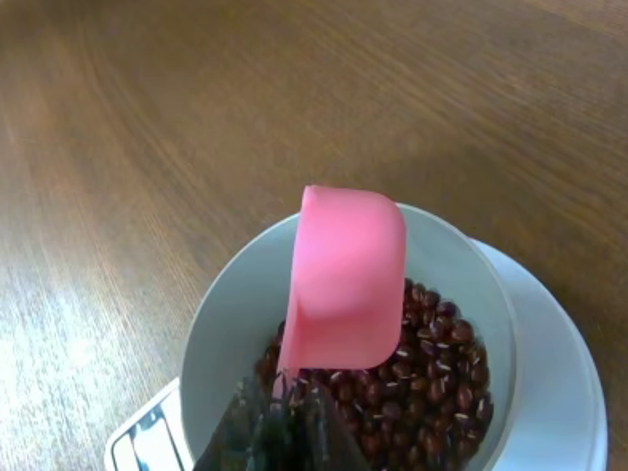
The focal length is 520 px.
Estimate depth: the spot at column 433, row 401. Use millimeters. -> about 190 mm
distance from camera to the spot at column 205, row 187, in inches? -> about 14.4 in
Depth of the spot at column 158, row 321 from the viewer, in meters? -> about 0.321 m
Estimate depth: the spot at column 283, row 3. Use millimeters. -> about 447 mm
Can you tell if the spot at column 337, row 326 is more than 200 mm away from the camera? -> no
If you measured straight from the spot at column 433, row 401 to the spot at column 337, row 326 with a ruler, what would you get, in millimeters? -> about 96 mm
